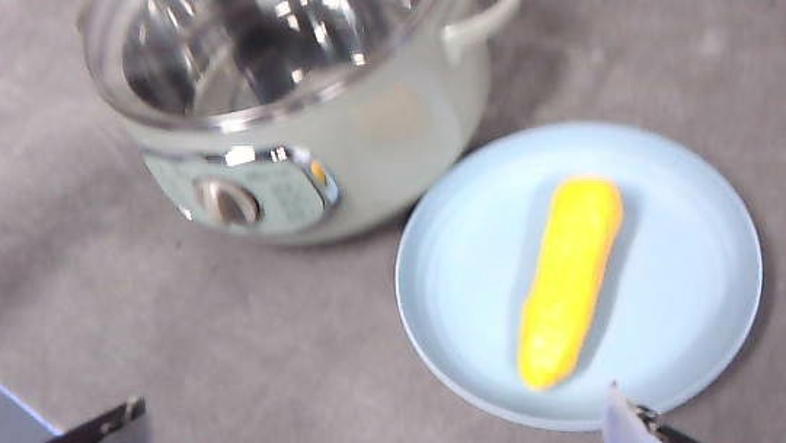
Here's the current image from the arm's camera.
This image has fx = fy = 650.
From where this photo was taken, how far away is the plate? Approx. 38 centimetres
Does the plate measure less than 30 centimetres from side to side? Yes
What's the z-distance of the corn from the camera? Approx. 35 centimetres
